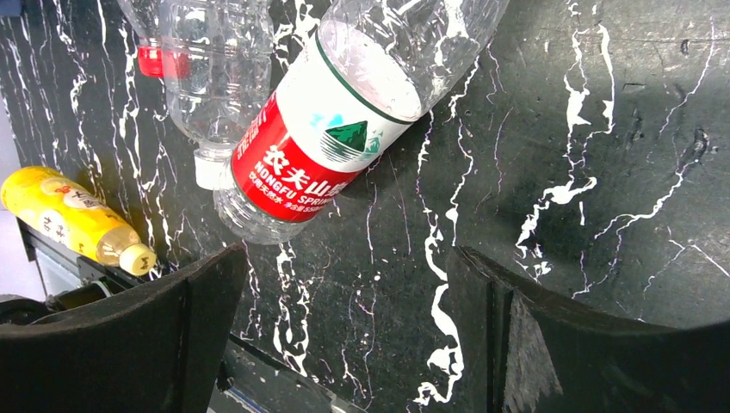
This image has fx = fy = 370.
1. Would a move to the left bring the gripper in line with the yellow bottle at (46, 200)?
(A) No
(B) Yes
B
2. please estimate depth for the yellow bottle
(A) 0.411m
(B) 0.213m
A
